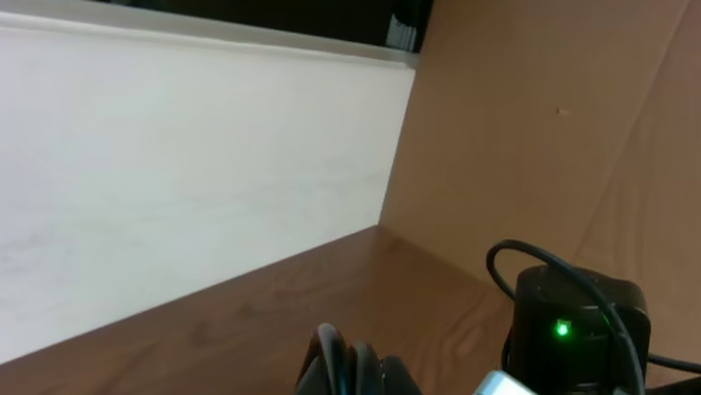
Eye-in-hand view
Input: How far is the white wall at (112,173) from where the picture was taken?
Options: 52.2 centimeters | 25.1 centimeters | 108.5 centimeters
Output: 52.2 centimeters
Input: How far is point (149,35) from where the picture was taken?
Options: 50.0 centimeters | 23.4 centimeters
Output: 50.0 centimeters
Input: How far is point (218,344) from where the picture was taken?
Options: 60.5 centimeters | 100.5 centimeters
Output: 60.5 centimeters
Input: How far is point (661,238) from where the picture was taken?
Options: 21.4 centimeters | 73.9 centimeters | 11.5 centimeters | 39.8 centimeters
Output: 73.9 centimeters
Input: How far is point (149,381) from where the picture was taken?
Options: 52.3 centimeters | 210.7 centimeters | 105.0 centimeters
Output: 52.3 centimeters
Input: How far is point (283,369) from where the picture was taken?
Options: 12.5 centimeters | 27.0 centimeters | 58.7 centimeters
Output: 58.7 centimeters
